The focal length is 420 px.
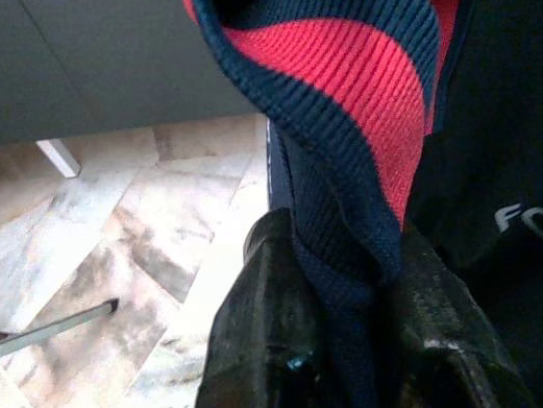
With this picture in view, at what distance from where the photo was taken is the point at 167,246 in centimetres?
99.8

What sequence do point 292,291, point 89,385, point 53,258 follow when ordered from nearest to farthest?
point 292,291 → point 89,385 → point 53,258

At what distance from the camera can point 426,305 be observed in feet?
0.194

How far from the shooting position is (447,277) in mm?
64

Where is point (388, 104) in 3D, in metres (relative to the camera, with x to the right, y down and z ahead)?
(0.016, -0.014, 0.059)

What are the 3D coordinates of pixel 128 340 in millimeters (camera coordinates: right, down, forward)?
(-299, 287, 867)

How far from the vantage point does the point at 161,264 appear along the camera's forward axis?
38.16 inches

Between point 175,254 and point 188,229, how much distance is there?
7.2 cm

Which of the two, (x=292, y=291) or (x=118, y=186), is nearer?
(x=292, y=291)

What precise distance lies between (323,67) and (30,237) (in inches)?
48.42

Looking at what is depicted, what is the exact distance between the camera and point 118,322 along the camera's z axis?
896mm

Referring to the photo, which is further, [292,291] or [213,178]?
[213,178]

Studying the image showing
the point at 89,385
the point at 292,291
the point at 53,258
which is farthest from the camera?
the point at 53,258

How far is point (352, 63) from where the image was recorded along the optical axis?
0.188ft

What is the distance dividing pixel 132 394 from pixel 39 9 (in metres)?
0.724

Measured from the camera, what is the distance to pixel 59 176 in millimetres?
1226

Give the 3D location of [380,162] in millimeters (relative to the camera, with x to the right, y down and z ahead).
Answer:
(15, -6, 59)

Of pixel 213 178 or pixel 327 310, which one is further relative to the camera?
pixel 213 178

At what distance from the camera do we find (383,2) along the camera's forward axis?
57mm

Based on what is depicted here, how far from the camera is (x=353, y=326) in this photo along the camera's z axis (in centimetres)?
6.3

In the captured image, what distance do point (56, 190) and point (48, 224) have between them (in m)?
0.123

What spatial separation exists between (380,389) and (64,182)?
130.5 centimetres
